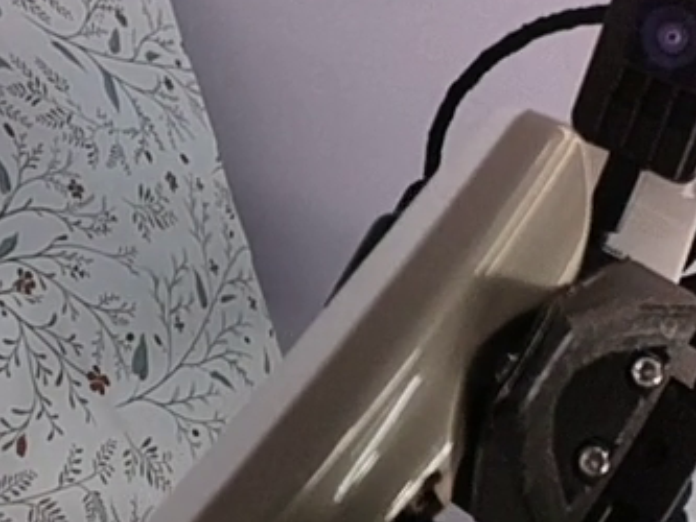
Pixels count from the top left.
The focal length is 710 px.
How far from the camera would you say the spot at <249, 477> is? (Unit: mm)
Maybe 76 millimetres.

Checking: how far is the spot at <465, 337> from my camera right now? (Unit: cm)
It's 8.9 centimetres away.

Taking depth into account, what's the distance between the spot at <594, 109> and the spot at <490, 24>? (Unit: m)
Roughly 0.522 metres.

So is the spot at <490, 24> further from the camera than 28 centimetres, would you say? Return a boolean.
true

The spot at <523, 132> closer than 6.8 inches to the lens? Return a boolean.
true

